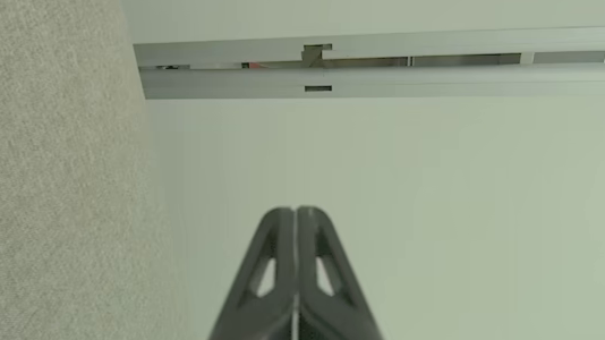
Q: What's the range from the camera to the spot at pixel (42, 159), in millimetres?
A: Approx. 255 millimetres.
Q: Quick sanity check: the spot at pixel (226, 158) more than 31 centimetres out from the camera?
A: Yes.
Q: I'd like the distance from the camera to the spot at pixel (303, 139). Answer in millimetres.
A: Approx. 748 millimetres.
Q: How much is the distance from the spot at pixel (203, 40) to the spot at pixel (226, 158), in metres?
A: Approx. 0.166 metres.
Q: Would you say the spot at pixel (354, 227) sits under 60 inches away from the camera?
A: Yes.
